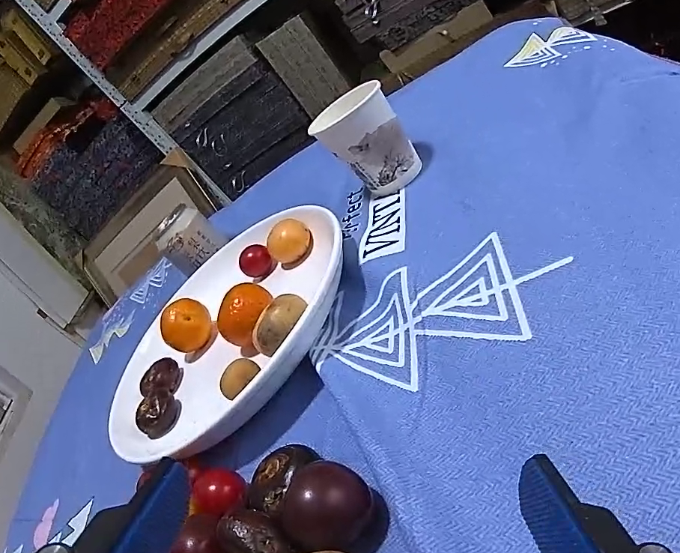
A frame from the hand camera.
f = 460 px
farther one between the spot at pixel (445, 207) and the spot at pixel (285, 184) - the spot at pixel (285, 184)
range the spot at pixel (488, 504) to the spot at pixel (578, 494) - 3.5 cm
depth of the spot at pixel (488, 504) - 14.8 cm
